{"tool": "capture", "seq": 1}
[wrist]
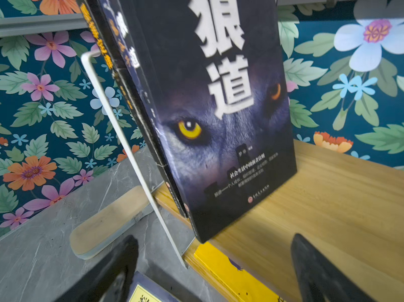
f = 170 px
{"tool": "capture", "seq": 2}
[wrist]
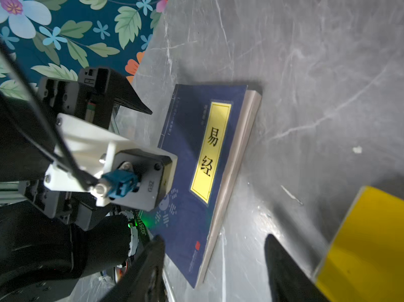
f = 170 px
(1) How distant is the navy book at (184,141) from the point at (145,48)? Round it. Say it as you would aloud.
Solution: thirty-two centimetres
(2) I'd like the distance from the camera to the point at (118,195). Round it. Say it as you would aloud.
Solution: ten centimetres
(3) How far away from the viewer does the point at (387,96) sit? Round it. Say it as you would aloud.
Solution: ten centimetres
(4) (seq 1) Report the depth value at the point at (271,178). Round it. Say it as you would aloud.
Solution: nineteen centimetres
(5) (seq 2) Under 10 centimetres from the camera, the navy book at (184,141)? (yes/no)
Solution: no
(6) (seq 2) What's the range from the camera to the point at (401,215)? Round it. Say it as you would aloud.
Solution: seven centimetres
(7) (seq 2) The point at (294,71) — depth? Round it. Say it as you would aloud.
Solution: fourteen centimetres
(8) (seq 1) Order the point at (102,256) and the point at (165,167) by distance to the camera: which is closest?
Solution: the point at (165,167)
